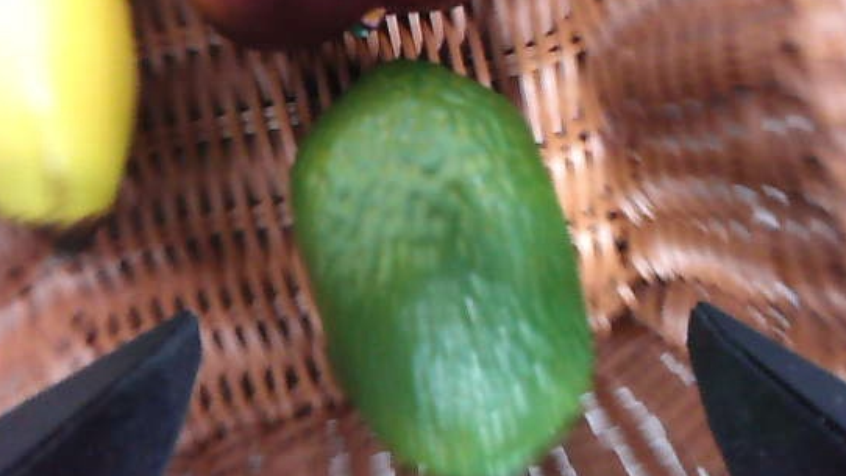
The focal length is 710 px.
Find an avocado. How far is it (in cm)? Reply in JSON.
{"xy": [433, 241], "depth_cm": 11.9}
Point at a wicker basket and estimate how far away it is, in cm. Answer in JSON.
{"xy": [673, 22], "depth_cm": 14.5}
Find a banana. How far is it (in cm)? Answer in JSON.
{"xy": [35, 31], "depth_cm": 12.3}
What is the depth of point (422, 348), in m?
0.121
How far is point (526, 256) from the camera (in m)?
0.122
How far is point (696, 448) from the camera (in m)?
0.146
